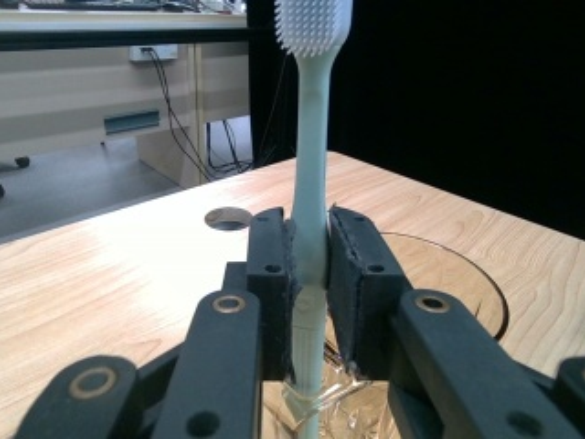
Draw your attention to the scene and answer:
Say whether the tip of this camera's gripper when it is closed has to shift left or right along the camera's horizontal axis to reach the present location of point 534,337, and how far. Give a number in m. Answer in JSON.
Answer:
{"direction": "right", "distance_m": 0.165}

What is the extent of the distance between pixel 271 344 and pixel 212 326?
19 mm

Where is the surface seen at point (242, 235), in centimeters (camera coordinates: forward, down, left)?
(37.6, 1.5, 4.8)

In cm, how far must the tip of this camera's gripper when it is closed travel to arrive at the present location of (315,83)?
4.5

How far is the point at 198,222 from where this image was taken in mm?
391

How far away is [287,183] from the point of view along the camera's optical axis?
482 millimetres

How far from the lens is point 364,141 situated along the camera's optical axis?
3.912 ft

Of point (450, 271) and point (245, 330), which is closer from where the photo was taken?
point (245, 330)

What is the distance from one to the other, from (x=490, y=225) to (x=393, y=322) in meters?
0.391

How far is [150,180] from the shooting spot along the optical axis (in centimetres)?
183.0

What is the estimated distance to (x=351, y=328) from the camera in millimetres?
82

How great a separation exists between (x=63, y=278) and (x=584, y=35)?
3.044 feet

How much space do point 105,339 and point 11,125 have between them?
4.025 feet

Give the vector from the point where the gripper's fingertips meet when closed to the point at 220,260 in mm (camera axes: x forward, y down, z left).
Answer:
(223, 28, 64)

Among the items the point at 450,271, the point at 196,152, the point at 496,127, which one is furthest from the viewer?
the point at 196,152

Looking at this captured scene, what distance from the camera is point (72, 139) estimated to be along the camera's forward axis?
129.9cm

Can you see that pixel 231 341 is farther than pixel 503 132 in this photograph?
No

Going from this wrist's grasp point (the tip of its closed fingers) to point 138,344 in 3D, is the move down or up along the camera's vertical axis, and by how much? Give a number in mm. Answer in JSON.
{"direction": "down", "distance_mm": 73}

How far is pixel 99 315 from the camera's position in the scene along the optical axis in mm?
268

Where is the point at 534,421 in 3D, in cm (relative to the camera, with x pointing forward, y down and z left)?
(5.0, 2.5, -2.9)

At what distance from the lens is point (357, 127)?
120.2 cm

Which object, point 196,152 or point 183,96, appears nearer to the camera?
point 183,96

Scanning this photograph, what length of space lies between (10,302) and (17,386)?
0.265 feet

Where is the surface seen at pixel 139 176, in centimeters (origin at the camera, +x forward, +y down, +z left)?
(186.3, -20.7, 73.5)

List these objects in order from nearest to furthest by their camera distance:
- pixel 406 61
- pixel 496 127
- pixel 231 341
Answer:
pixel 231 341
pixel 496 127
pixel 406 61

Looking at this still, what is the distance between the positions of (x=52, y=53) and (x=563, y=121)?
1346 millimetres

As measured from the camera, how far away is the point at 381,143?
1153 millimetres
